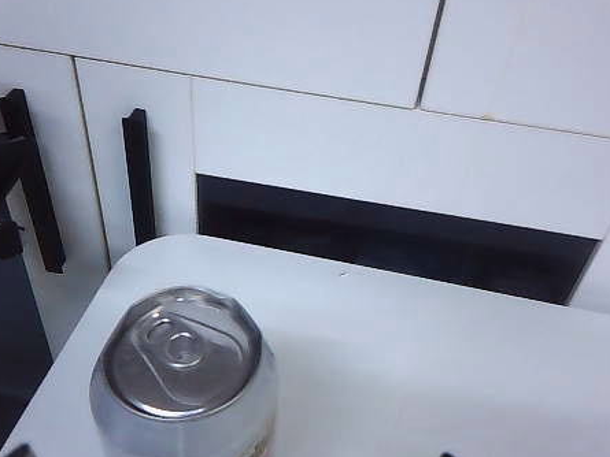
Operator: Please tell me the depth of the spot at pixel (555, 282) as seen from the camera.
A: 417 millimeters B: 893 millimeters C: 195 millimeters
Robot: A
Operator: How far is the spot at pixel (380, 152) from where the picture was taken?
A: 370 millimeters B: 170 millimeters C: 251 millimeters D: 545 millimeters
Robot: A
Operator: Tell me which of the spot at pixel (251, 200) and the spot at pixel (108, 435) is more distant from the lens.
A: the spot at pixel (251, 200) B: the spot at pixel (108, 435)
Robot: A
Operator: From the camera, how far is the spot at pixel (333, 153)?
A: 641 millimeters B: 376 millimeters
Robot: B
